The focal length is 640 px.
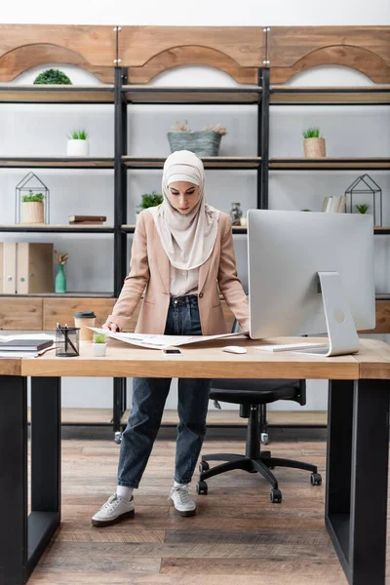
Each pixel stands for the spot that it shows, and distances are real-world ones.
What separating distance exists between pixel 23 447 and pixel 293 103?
114 inches

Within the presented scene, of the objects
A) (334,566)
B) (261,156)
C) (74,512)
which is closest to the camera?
(334,566)

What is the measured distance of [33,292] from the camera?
385cm

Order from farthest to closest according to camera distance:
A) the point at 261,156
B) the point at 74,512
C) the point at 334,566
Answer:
the point at 261,156 → the point at 74,512 → the point at 334,566

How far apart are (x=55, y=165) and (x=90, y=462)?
71.8 inches

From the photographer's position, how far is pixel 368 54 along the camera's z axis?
13.1ft

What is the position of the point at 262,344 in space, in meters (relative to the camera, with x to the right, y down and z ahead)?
(0.24, 0.18, 2.22)

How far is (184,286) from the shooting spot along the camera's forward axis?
242cm

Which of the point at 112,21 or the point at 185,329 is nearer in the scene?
the point at 185,329

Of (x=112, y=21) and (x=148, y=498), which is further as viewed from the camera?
(x=112, y=21)

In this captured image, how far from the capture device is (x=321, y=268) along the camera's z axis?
2012mm

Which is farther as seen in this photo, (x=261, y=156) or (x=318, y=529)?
(x=261, y=156)

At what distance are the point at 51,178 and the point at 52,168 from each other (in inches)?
3.1

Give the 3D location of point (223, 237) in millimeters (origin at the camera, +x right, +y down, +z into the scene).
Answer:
(113, -217, 2506)

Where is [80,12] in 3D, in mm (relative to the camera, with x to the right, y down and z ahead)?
(-733, -1793, 4070)

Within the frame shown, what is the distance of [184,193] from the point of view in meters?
2.37

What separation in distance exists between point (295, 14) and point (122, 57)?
117 cm

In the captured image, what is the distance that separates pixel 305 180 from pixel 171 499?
7.42 feet

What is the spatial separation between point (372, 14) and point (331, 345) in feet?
9.57

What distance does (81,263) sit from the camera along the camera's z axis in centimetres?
414

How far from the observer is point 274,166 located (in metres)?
3.93

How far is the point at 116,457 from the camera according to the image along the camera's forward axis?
341cm

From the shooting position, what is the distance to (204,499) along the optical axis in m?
2.81
